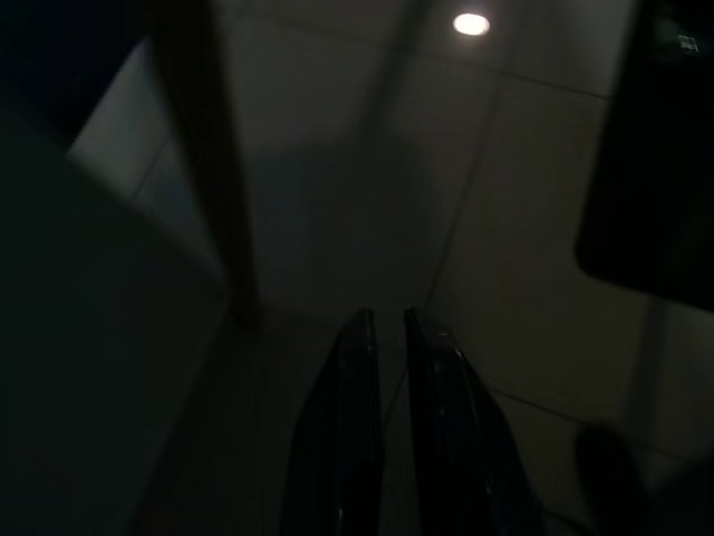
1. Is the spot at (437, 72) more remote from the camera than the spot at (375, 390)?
Yes.
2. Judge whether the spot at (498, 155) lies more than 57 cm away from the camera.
Yes.
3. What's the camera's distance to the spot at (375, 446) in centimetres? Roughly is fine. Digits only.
7
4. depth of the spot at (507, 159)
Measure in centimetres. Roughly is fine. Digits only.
81
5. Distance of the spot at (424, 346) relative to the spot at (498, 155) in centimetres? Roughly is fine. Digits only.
80
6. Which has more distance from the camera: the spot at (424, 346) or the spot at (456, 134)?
spot at (456, 134)
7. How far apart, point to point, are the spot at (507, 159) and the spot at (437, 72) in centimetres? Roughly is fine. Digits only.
23
